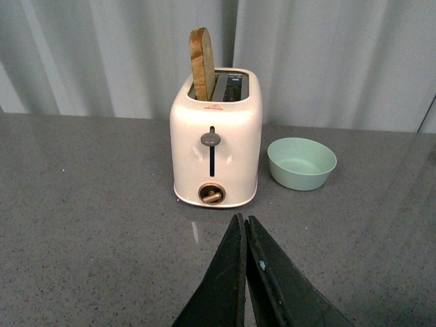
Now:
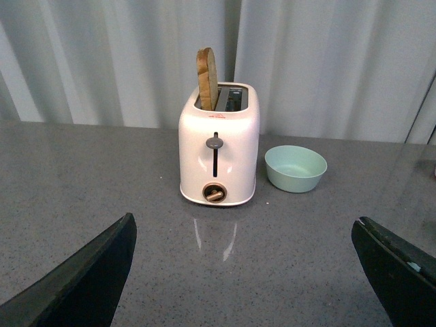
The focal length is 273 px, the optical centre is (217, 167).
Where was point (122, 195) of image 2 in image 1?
[110, 195]
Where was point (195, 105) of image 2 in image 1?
[189, 94]
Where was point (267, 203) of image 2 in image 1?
[270, 203]
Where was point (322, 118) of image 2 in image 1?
[329, 106]
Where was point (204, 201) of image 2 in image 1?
[200, 203]
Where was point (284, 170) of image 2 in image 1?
[288, 165]
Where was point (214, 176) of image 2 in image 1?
[211, 175]
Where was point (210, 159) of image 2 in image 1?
[206, 157]
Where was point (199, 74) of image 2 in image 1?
[192, 59]
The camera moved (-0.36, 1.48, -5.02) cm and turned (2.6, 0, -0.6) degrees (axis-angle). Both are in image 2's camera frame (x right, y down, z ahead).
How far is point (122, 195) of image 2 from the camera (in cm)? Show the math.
In image 1: (110, 195)
Lens distortion: small
With the camera's turn undone = (110, 195) rotated by (-2.6, 0, 0.6) degrees = (109, 206)
Shift in x = 109 - 122 = -13 px
Pixels from centre = 109 - 217 = -108 px
Depth = (focal length * move right - pixels from centre * move ahead) / shift = (273 * (-0.36) - (-108) * (-5.02)) / (-13) = (-98.28 - 542.16) / (-13) = -640.44 / (-13) = 49.3 cm
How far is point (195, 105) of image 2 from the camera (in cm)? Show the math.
In image 1: (189, 94)
Lens distortion: small
With the camera's turn undone = (189, 94) rotated by (-2.6, 0, 0.6) degrees = (190, 107)
Shift in x = 190 - 195 = -5 px, too small to triangulate
Estimated depth ~ 44.6 cm
